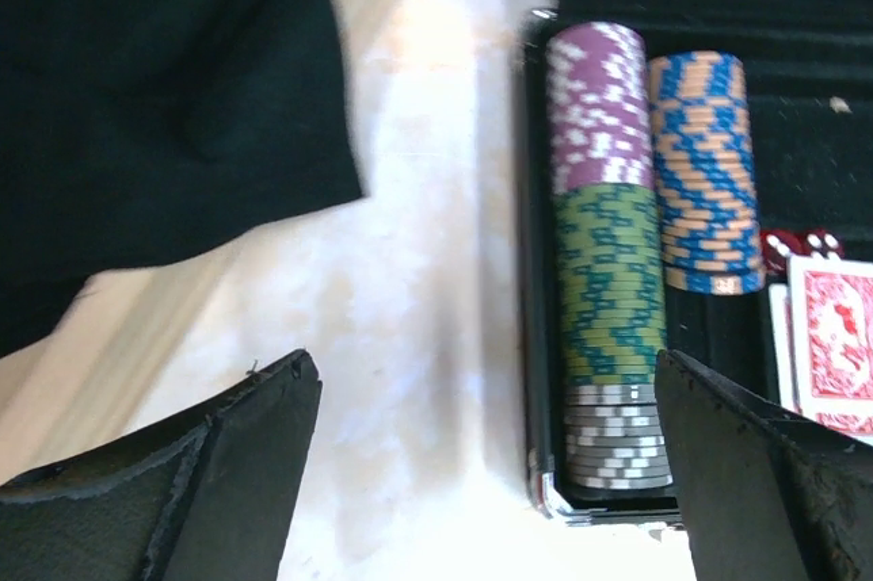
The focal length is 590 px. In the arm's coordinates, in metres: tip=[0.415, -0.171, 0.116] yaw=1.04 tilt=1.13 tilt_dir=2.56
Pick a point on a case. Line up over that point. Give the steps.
Case: pixel (857, 178)
Where the gripper would land: (462, 395)
Error right in the picture ≈ 0.184 m
Error up in the picture ≈ 0.101 m
Picture right, in the arm's axes = (cos(yaw), sin(yaw)) = (cos(1.04), sin(1.04)) = (0.506, 0.862)
Picture up, in the arm's axes = (-sin(yaw), cos(yaw)) = (-0.862, 0.506)
Move = error right × picture right + error up × picture up = 0.184 × (0.506, 0.862) + 0.101 × (-0.862, 0.506) = (0.006, 0.210) m
Target = tip + move = (0.415, -0.171) + (0.006, 0.210) = (0.421, 0.039) m
Length of the move = √(0.006² + 0.210²) = 0.210 m
Already lined up (within 0.02 m)? 0.210 ≥ 0.02, so no
